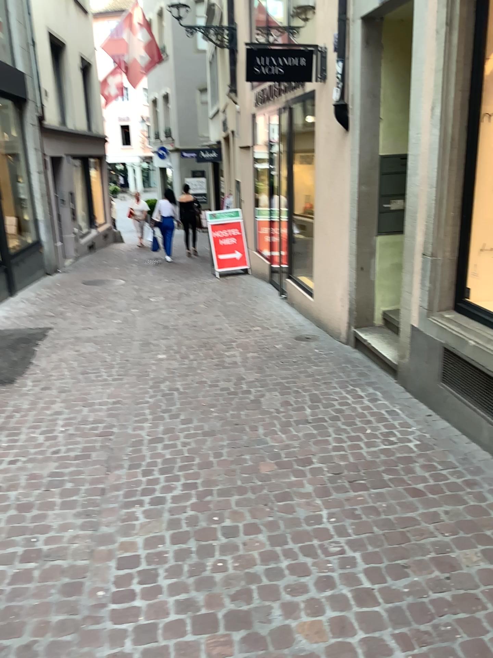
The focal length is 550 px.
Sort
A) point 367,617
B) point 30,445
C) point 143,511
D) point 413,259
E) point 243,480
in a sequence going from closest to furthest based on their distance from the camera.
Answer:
point 367,617 → point 143,511 → point 243,480 → point 30,445 → point 413,259

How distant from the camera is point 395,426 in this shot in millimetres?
3453

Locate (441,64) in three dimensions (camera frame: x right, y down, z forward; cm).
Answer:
(117, -154, 327)

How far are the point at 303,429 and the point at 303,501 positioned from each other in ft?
2.73

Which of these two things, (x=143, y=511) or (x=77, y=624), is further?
(x=143, y=511)

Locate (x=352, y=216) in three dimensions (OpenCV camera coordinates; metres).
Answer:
(0.94, -0.94, 4.85)

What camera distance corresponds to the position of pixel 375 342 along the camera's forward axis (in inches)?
188

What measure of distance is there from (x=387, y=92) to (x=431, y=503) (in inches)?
142

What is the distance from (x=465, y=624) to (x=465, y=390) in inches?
63.6

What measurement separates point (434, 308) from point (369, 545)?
178 centimetres

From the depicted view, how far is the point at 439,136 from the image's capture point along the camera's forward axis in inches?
131

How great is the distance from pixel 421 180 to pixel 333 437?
1742 millimetres

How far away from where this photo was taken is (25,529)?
2.57m

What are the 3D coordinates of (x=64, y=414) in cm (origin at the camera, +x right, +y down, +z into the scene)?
(-131, 66, 393)

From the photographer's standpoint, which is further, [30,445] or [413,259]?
[413,259]

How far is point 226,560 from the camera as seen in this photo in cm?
229

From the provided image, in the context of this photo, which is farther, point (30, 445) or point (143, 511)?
point (30, 445)

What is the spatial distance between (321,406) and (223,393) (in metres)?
0.77

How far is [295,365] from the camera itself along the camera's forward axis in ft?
15.5

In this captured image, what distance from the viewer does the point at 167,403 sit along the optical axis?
4.02m

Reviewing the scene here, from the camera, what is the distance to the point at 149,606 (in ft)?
6.76

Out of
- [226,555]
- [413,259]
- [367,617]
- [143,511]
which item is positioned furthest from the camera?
[413,259]

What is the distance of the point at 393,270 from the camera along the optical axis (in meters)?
4.62
